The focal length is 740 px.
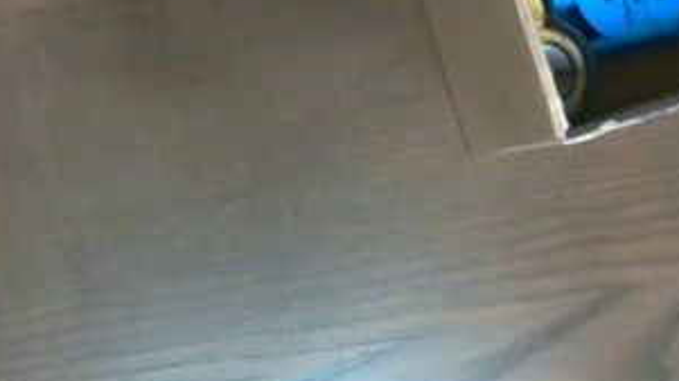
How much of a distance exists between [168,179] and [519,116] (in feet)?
0.497

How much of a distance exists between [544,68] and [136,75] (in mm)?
177

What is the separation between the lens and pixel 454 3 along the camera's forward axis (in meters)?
0.292

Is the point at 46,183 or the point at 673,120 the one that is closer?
the point at 46,183

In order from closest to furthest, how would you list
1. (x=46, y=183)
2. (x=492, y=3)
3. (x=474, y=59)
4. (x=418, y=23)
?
(x=492, y=3), (x=474, y=59), (x=46, y=183), (x=418, y=23)

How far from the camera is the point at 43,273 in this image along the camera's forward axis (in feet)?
1.018

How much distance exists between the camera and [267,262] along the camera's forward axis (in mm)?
321

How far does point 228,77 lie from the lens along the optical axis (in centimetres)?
32.2

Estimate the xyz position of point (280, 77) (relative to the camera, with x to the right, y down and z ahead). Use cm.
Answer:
(-2.6, -5.0, 32.4)

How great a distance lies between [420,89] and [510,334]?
0.119 m

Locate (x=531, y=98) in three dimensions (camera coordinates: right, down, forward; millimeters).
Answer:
(63, -30, 240)

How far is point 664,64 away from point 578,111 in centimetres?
6.8

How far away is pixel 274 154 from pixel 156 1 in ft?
0.277

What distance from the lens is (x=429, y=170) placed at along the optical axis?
331mm

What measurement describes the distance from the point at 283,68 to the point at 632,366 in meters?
0.211

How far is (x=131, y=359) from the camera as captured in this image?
31.4 centimetres

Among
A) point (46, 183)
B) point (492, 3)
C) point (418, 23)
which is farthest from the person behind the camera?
point (418, 23)

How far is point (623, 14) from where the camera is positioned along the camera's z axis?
0.316 metres

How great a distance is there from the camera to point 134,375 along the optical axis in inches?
12.35

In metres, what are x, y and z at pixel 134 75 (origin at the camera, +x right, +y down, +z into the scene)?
(-0.089, -0.050, 0.317)

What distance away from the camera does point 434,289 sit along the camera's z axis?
33.0 cm

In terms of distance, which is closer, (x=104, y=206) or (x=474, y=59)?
(x=474, y=59)

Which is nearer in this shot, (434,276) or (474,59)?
(474,59)
